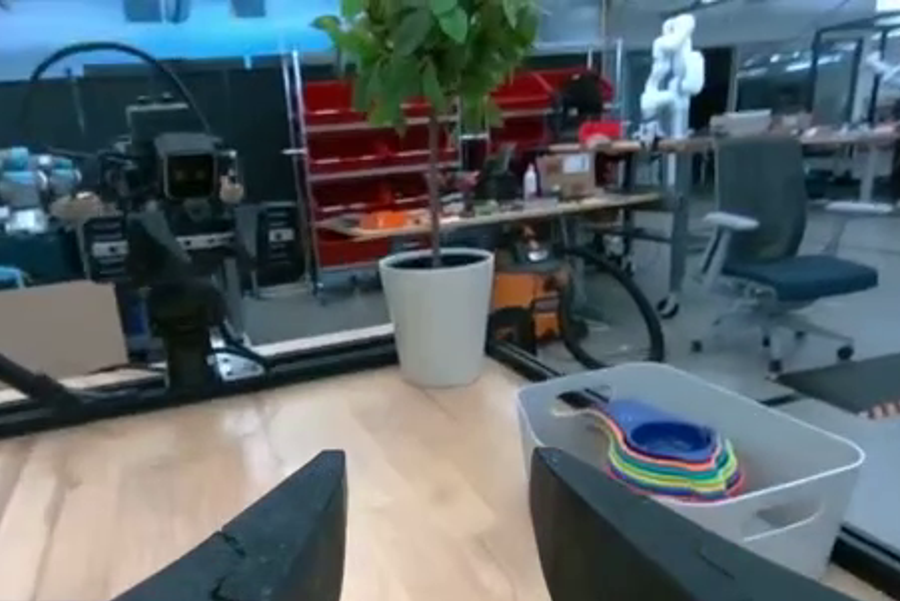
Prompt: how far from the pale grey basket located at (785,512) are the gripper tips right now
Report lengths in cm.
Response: 33.6

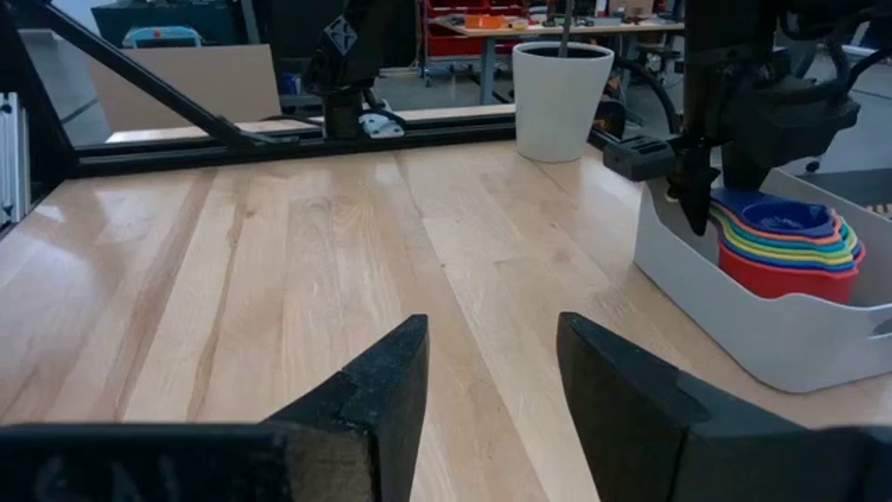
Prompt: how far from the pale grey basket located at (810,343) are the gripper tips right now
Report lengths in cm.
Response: 26.8

